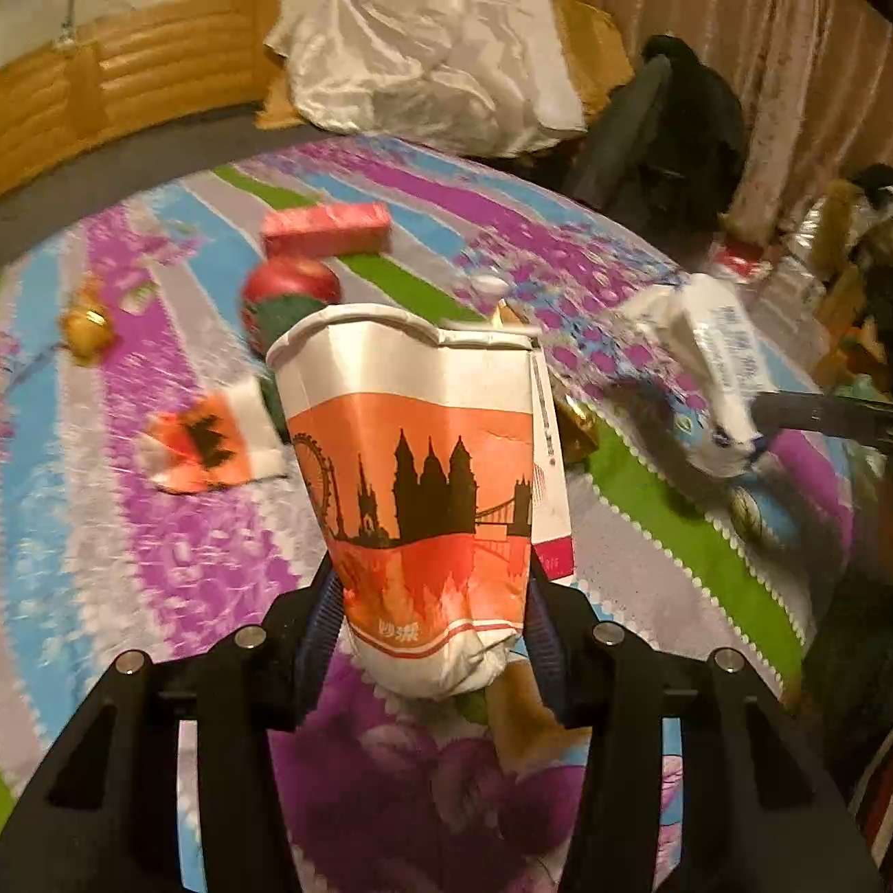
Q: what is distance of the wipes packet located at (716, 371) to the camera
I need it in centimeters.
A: 18.1cm
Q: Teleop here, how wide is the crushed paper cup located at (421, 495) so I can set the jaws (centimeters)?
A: 5.3cm
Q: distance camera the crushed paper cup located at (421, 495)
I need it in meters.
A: 0.087m
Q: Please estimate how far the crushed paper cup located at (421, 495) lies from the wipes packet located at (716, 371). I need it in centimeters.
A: 18.6cm
